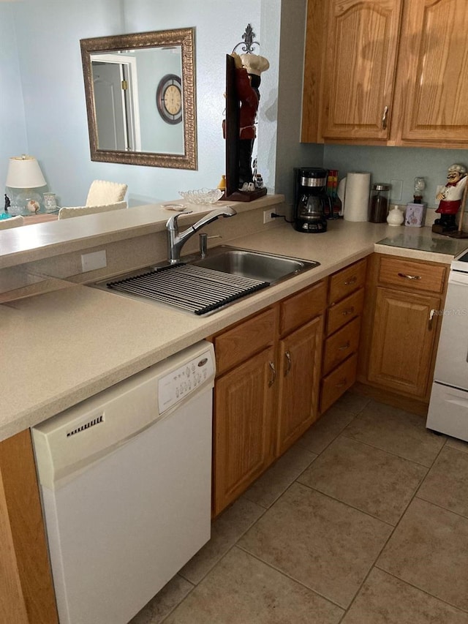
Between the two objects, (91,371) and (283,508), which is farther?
(283,508)

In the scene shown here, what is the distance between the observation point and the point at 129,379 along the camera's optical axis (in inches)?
52.9

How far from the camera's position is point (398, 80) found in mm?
2625

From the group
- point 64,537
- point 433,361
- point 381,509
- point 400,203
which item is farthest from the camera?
point 400,203

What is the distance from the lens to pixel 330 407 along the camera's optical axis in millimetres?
2850

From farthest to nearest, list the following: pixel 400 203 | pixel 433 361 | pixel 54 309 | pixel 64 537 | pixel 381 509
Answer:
pixel 400 203 → pixel 433 361 → pixel 381 509 → pixel 54 309 → pixel 64 537

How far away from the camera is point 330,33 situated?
2.75 m

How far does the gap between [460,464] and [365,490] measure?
516 mm

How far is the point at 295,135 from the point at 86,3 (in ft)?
8.91

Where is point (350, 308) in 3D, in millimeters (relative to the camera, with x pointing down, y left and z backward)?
(-18, -584, -2598)

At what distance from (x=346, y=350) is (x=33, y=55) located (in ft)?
14.4

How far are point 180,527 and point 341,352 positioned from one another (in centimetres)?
131

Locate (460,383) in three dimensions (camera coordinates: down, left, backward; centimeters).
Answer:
(34, -107, -245)

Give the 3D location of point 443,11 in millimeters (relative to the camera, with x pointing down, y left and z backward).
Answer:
(-1404, -979, -2424)

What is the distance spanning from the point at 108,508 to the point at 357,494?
1.25m

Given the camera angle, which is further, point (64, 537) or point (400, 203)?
point (400, 203)

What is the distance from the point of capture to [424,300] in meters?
2.54

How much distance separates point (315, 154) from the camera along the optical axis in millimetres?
3201

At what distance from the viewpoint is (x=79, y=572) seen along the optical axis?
1283 millimetres

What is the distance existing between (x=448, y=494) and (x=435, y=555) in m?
0.38

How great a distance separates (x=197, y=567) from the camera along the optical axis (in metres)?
1.82

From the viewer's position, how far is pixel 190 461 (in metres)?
1.59

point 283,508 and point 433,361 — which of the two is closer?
point 283,508
